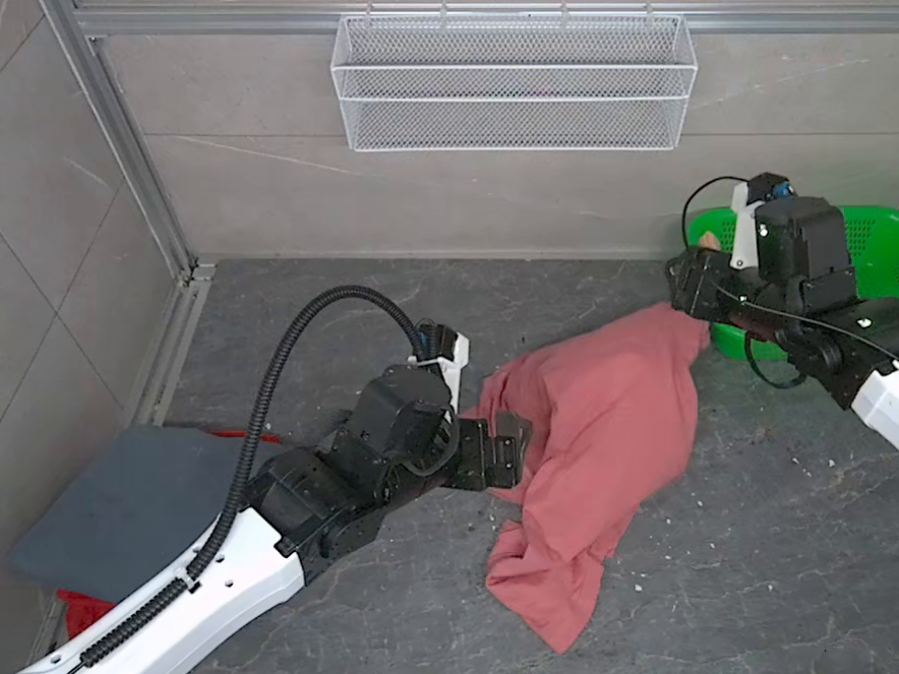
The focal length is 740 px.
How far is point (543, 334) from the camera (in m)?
1.13
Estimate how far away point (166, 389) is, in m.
1.09
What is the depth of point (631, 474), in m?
0.92
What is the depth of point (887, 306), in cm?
56.1
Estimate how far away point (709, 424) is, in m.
1.04
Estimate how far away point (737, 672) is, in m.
0.83
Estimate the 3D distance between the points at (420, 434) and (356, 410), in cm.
5.1
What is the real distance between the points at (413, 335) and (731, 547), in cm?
53.4
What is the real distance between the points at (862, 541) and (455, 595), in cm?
51.2
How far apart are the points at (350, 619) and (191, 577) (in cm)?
44.0
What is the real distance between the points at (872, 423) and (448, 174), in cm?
76.4
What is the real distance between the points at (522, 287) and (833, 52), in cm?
54.9
